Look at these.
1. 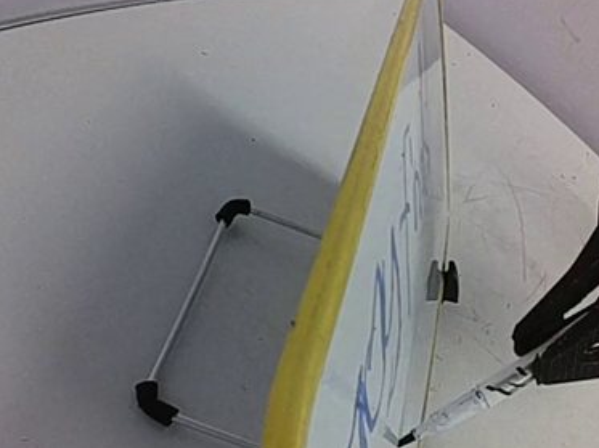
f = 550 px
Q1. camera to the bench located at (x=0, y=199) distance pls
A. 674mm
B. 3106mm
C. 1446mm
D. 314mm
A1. D. 314mm

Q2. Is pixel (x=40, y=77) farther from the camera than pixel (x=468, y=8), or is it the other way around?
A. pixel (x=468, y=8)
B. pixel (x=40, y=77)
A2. A. pixel (x=468, y=8)

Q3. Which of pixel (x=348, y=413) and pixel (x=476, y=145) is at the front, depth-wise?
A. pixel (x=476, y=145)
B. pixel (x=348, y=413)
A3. B. pixel (x=348, y=413)

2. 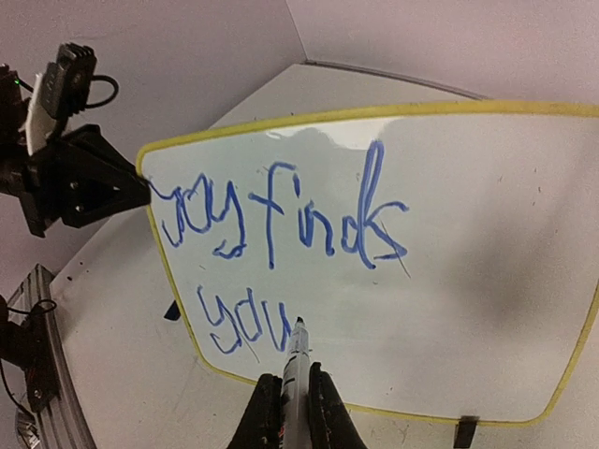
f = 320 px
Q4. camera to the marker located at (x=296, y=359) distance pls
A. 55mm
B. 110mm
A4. B. 110mm

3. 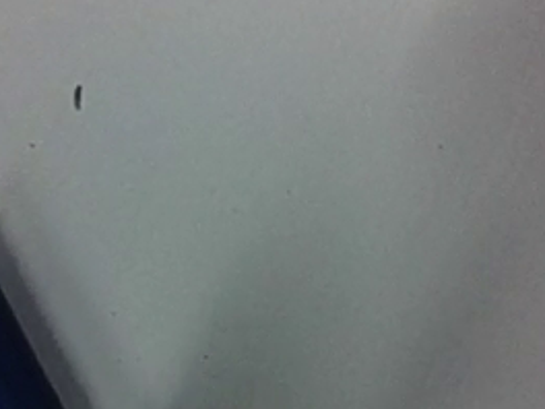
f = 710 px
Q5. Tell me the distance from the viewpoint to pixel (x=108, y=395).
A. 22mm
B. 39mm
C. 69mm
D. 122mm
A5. D. 122mm

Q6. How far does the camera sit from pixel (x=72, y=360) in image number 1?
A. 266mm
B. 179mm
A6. A. 266mm

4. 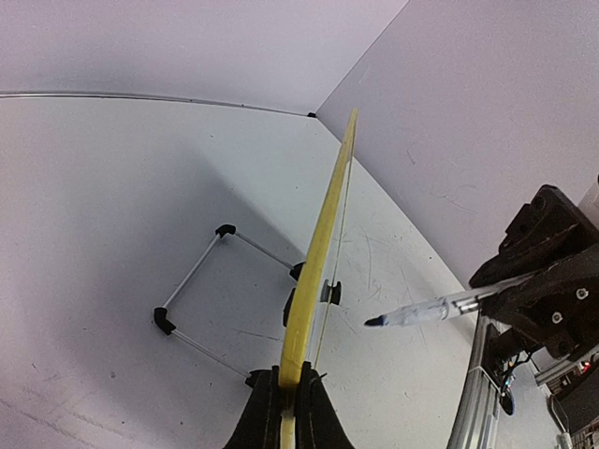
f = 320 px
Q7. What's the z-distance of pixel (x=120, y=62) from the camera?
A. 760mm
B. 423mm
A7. B. 423mm

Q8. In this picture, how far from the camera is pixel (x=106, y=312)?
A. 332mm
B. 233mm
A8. B. 233mm

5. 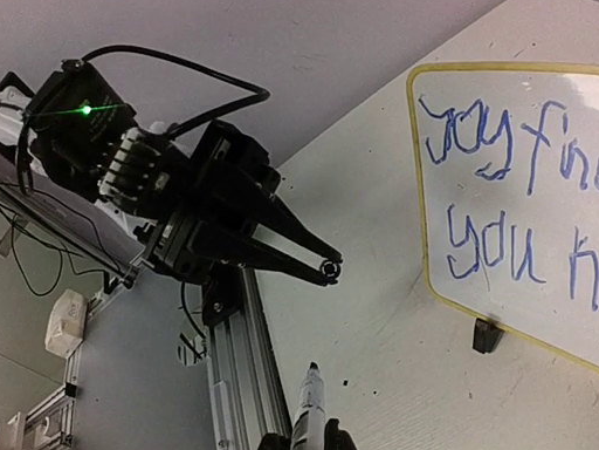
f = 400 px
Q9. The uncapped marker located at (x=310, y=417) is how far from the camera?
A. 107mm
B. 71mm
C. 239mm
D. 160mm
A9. A. 107mm

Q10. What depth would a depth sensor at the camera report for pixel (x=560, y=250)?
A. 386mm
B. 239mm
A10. B. 239mm

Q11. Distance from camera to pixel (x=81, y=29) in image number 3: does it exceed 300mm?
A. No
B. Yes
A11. A. No

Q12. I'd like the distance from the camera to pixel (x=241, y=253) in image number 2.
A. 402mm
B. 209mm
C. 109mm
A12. B. 209mm

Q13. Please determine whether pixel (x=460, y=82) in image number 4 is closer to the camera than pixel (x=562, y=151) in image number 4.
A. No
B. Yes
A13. A. No

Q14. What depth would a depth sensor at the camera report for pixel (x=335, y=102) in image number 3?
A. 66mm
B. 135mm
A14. B. 135mm

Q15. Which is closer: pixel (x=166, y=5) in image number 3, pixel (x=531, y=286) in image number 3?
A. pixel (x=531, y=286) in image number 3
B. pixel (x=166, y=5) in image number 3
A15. A. pixel (x=531, y=286) in image number 3

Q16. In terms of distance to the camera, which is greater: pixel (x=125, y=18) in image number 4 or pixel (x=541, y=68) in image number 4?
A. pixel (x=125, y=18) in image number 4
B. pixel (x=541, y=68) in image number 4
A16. B. pixel (x=541, y=68) in image number 4

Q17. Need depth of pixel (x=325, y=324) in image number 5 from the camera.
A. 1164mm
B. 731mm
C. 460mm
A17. C. 460mm

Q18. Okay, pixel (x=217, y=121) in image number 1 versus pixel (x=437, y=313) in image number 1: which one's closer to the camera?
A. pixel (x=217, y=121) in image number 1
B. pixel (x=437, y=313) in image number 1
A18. B. pixel (x=437, y=313) in image number 1

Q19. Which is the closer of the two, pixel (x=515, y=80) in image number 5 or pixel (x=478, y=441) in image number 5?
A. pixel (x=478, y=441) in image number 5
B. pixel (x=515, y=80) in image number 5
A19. B. pixel (x=515, y=80) in image number 5

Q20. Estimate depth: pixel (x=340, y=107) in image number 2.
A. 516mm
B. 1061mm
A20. A. 516mm

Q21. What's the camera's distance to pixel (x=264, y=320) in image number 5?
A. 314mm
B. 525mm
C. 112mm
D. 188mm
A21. B. 525mm

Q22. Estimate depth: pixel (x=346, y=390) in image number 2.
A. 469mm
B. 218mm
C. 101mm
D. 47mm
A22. B. 218mm

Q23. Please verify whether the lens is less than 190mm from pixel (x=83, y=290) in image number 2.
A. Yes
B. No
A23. B. No

